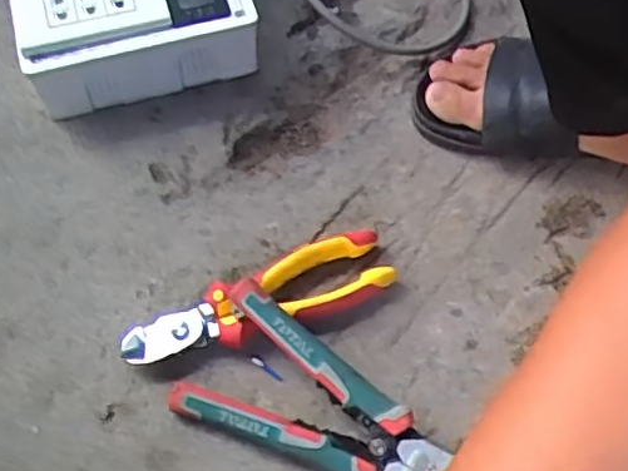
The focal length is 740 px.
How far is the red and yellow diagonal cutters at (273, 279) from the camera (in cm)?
54.2
